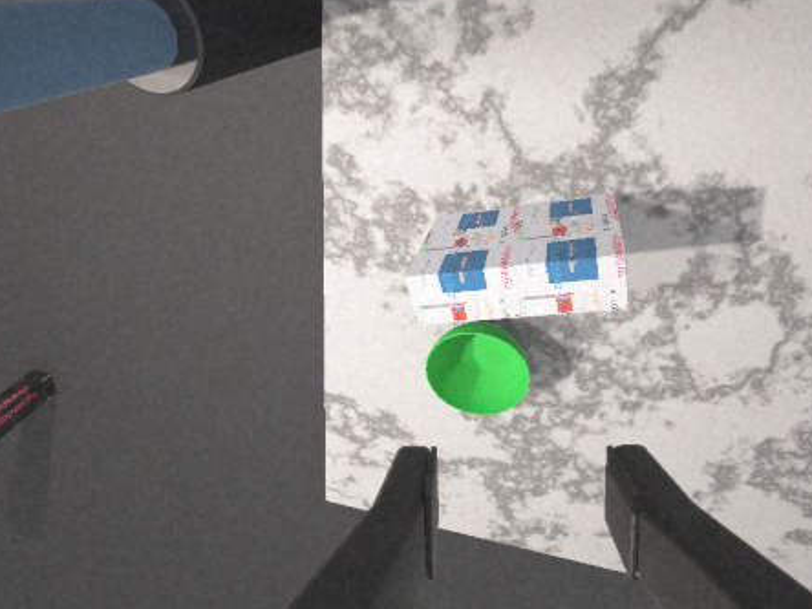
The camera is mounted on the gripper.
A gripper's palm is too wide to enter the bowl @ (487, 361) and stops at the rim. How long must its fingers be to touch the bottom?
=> 4.2 centimetres
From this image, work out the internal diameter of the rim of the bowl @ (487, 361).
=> 8.9 centimetres
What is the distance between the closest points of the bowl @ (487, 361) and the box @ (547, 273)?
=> 4.7 centimetres
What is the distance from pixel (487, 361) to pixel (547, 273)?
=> 18.9 centimetres
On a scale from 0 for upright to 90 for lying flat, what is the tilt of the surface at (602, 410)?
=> 90°
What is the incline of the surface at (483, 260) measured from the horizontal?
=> 89°
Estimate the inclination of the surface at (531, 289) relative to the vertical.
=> 90°
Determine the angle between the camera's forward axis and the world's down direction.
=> 36°
